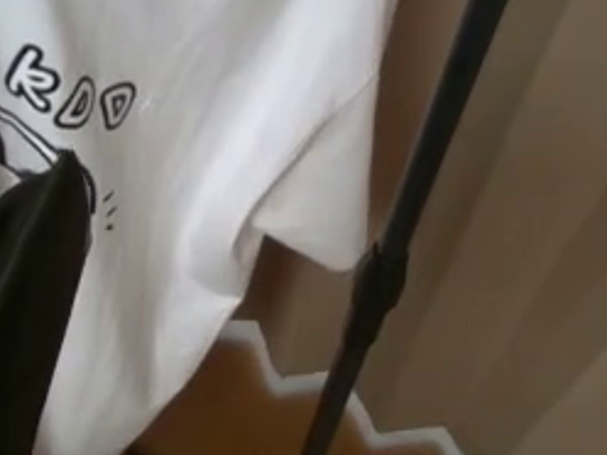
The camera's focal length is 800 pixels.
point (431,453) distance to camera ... 1337 millimetres.
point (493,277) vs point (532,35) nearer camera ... Point (532,35).
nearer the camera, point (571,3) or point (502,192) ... Point (571,3).
